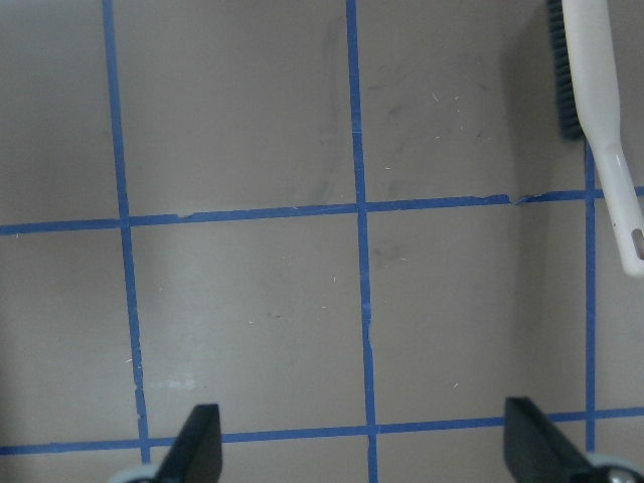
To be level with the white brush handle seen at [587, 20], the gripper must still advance 28.1 cm.
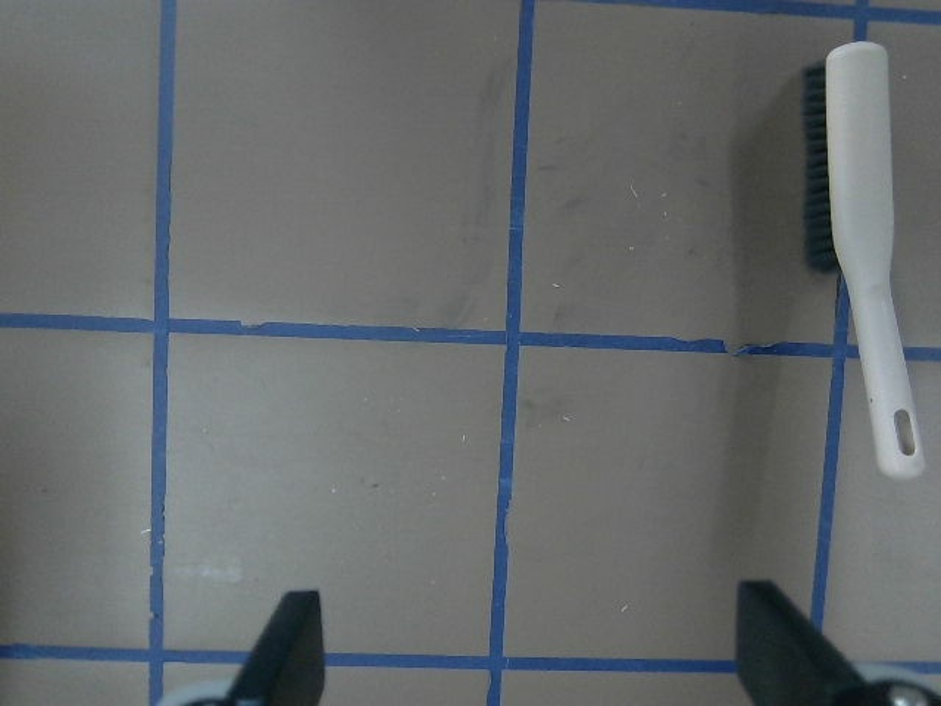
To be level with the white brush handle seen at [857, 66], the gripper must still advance 28.8 cm.
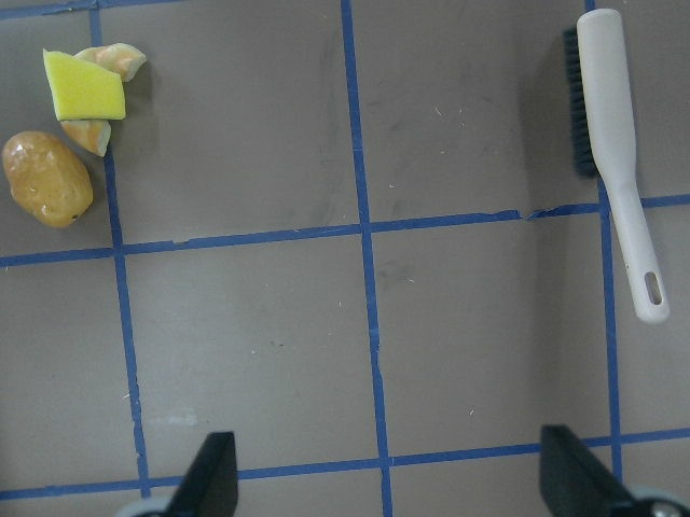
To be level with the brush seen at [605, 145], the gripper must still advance 29.4 cm.
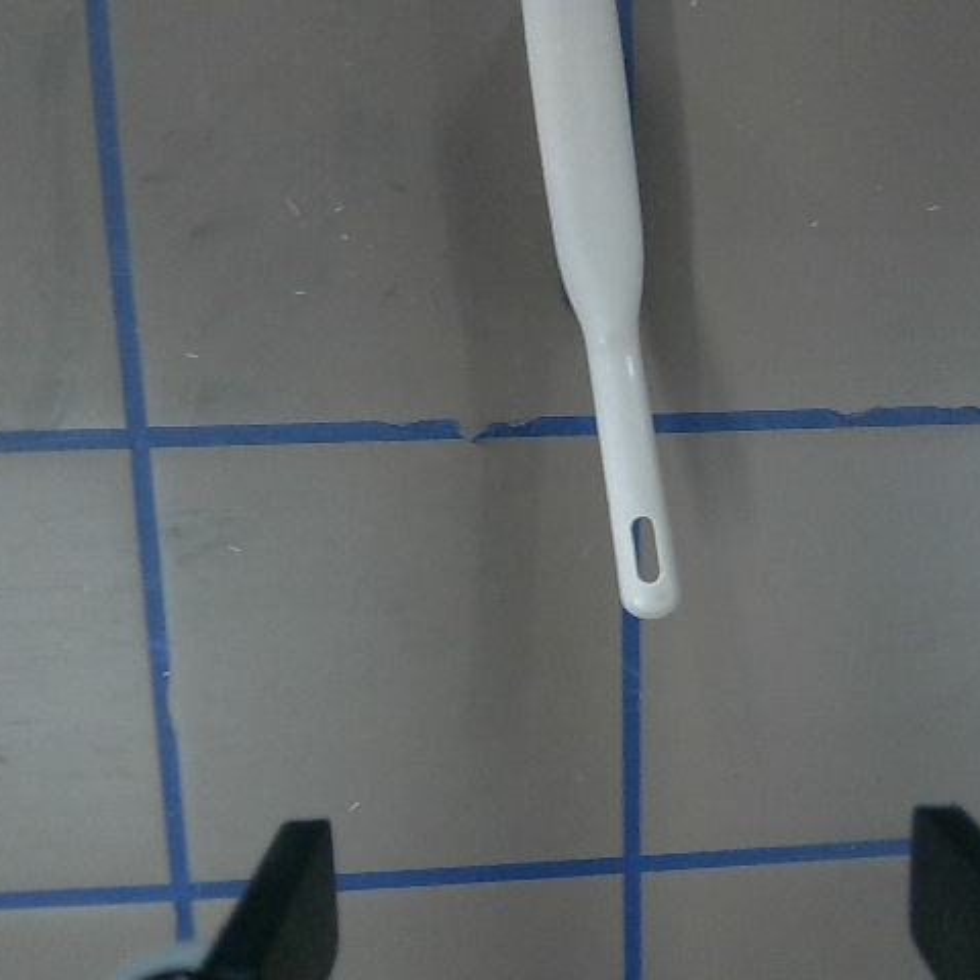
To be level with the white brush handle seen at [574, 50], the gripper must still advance 24.9 cm.
